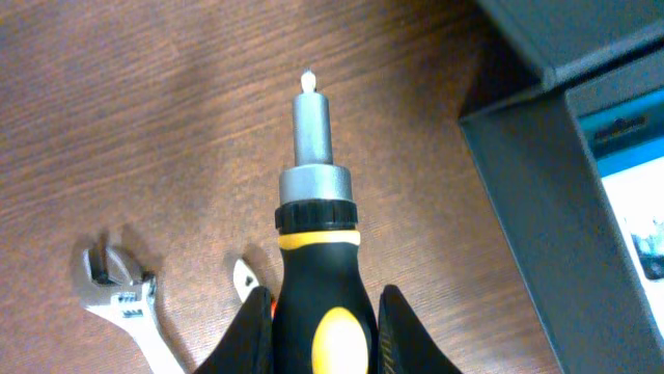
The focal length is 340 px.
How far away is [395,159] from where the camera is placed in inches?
7.04

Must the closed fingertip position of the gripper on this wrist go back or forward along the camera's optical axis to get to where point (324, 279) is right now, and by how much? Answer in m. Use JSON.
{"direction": "back", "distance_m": 0.017}

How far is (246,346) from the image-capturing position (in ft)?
0.215

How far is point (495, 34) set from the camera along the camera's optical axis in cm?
16.9

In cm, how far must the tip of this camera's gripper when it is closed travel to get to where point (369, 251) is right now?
9.2

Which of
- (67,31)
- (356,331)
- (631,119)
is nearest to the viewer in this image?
(356,331)

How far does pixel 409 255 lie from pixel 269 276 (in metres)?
0.079

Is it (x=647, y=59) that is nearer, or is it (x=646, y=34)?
(x=646, y=34)

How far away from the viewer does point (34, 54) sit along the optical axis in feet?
0.608

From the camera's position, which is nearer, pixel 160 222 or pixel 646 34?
pixel 646 34

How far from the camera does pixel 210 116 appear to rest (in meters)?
0.183

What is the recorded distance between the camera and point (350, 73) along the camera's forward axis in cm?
17.5

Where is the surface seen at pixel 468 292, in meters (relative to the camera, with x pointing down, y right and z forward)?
(0.057, 0.074, 0.184)

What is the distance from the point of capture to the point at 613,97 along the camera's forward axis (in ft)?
0.544

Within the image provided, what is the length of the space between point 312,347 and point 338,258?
0.81 inches

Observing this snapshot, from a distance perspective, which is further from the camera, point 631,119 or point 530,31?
point 631,119

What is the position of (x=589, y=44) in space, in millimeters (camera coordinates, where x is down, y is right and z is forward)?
(-39, 69, 90)

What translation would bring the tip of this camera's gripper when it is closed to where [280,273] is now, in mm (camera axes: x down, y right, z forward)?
(15, -29, 94)

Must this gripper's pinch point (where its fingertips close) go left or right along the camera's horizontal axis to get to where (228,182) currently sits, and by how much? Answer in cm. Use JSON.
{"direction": "left", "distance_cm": 5.7}

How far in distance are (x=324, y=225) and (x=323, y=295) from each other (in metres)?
0.016

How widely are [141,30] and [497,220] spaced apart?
21.6 cm

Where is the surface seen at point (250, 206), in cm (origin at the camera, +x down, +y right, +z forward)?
(1.0, -4.6, 18.6)

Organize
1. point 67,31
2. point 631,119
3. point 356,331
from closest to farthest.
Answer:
point 356,331 < point 631,119 < point 67,31

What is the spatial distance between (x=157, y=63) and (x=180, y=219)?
0.282 feet

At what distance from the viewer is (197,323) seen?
0.642 ft

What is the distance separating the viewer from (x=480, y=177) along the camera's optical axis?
176 millimetres

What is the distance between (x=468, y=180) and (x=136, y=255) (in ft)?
0.627
